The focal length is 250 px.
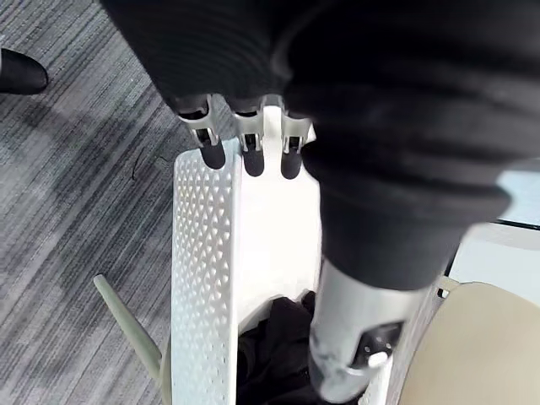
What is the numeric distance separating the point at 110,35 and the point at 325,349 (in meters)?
0.670

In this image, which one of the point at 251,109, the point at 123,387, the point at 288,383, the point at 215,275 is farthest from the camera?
the point at 123,387

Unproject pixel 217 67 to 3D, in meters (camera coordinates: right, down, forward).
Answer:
(-0.016, -0.039, 0.069)

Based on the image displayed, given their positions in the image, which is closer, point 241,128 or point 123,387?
point 241,128

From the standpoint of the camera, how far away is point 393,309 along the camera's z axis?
0.253 feet

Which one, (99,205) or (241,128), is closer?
(241,128)

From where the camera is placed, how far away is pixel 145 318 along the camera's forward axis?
0.646 m

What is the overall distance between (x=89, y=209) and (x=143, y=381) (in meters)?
0.469

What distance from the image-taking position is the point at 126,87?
0.536 metres

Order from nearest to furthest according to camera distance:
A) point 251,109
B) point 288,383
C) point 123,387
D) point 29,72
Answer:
point 251,109 < point 288,383 < point 29,72 < point 123,387

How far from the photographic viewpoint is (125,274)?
59.7cm

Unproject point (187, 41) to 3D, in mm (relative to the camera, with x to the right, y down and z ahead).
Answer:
(-21, -40, 61)

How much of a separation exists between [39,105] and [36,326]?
1.401 ft

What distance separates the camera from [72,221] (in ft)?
1.701

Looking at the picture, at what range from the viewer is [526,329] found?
16.15 inches

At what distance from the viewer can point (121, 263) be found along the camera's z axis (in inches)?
23.19

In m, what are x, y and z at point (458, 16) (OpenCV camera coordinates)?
(0.031, -0.033, 0.044)

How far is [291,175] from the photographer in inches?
7.37

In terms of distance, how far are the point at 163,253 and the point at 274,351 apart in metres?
0.443

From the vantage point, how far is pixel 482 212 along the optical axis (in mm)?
62

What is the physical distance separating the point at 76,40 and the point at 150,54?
0.595 m

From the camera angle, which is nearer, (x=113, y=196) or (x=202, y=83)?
(x=202, y=83)

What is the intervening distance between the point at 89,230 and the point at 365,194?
63.5cm
